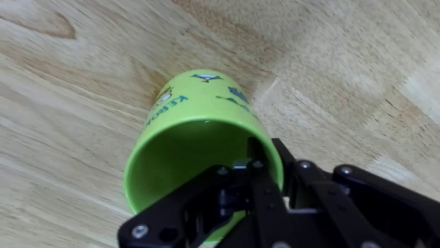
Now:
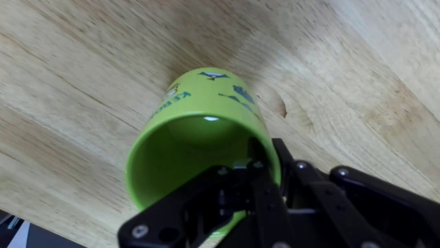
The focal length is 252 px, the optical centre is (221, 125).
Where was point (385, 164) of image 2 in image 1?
out of view
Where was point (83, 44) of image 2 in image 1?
hidden
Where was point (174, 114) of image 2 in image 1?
moved
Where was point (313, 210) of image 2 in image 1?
on the gripper
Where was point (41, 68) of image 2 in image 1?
hidden
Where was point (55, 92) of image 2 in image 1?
hidden
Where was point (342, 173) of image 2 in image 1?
on the gripper
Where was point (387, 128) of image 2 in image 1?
out of view
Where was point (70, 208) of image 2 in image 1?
out of view
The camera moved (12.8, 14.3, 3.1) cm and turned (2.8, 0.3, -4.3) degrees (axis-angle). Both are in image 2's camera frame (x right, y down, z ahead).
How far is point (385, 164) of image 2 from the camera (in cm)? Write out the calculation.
In image 1: out of view, so can't triangulate
Depth ≈ 29.7 cm
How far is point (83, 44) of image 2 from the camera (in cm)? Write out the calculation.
In image 1: hidden, so can't triangulate
Depth ≈ 22.3 cm
